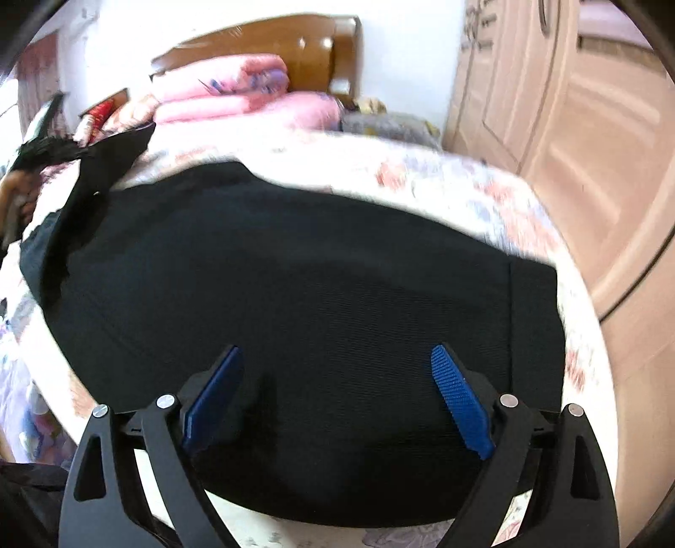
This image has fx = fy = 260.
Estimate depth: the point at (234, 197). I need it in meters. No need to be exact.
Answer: 0.24 m.
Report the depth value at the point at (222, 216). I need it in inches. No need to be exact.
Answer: 9 in.
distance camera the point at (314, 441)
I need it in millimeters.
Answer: 111 mm.
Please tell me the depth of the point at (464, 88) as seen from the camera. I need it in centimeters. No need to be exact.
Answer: 89 cm.
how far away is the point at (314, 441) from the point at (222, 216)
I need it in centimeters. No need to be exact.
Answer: 21 cm.
